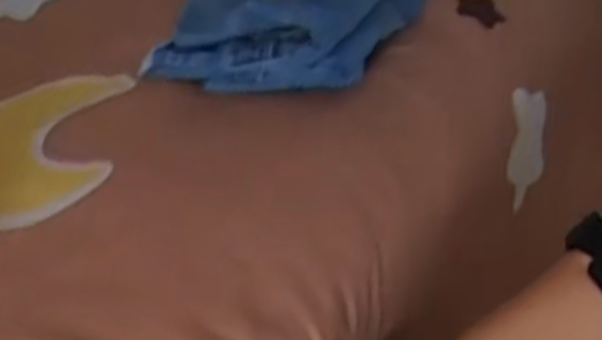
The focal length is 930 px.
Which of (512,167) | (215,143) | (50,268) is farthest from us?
(512,167)

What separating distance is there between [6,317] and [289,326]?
17.5 centimetres

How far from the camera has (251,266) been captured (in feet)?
1.968

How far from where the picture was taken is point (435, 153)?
0.756m

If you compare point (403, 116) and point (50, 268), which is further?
point (403, 116)

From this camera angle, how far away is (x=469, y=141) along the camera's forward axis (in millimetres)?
801

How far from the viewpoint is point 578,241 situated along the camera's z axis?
460 millimetres

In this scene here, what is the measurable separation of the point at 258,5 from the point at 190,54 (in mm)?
69

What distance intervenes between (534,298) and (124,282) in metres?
0.271

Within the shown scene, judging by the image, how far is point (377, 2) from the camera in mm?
785

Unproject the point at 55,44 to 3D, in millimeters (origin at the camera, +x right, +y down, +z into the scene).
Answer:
(-245, -125, 919)

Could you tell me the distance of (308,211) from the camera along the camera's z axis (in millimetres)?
641

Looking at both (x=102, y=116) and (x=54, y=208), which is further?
(x=102, y=116)

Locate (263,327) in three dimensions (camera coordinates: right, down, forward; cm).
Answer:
(-2.3, 9.6, 56.6)

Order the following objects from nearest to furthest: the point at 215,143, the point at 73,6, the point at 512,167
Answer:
1. the point at 215,143
2. the point at 512,167
3. the point at 73,6

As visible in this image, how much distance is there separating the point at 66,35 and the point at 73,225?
342 millimetres

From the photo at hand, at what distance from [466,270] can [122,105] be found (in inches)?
12.66

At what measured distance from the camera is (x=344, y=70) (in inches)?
29.66

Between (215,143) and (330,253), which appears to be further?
(215,143)

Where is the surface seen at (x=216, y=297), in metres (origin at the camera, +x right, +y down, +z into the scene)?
(-0.053, 0.079, 0.578)

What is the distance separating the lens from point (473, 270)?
0.801 metres

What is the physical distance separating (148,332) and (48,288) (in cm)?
7.9

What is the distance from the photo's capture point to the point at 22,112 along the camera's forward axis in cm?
78.0
